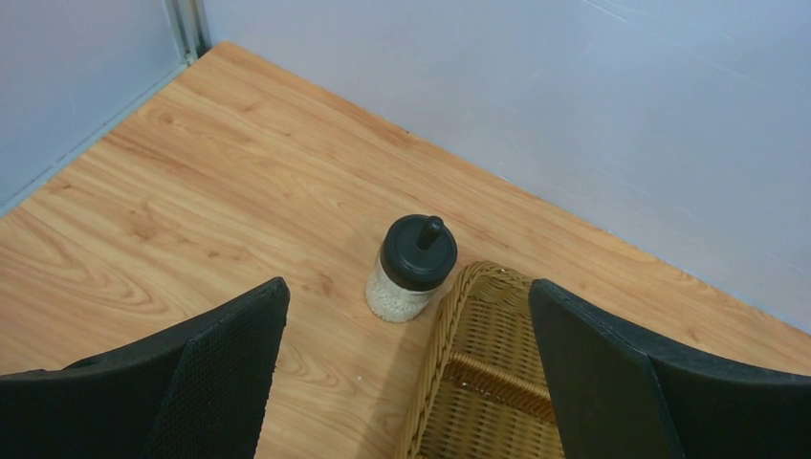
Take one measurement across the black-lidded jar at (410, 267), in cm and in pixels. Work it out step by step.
True size: about 5.7 cm
Edge pixels: (378, 253), (442, 282)
Apparent size = sqrt((442 - 378)^2 + (282 - 253)^2) = 70 px
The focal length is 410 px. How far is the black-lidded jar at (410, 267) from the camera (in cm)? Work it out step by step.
Depth = focal length * true size / apparent size = 410 * 5.7 / 70 = 33.4 cm
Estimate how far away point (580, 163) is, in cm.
48.2
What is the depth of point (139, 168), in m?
0.429
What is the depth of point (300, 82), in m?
0.541
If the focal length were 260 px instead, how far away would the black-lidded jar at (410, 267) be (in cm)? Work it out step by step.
Depth = focal length * true size / apparent size = 260 * 5.7 / 70 = 21.2 cm
